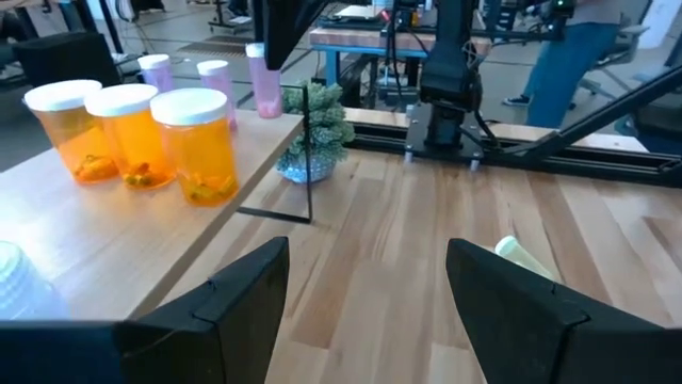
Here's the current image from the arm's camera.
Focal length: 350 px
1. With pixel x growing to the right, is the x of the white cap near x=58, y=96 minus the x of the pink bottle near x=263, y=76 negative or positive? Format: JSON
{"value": "negative"}
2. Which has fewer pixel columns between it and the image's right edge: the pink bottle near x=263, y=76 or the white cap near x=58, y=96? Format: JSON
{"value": "the pink bottle"}
